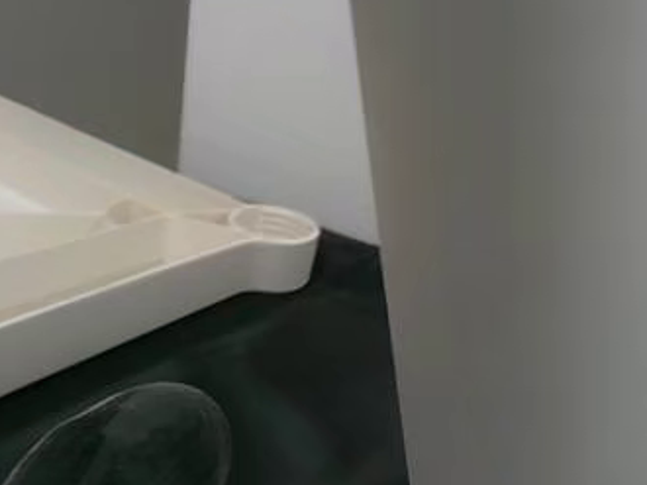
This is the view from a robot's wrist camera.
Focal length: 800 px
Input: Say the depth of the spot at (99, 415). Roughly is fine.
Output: roughly 0.08 m
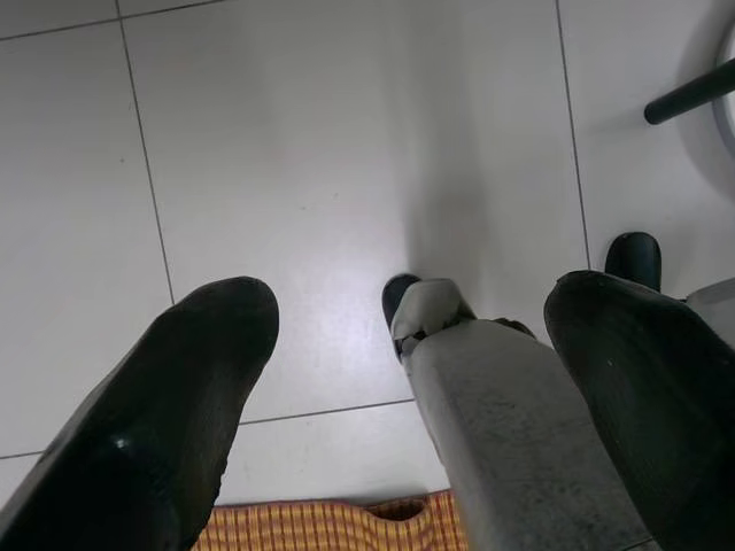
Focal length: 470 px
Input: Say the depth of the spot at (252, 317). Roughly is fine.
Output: roughly 0.09 m
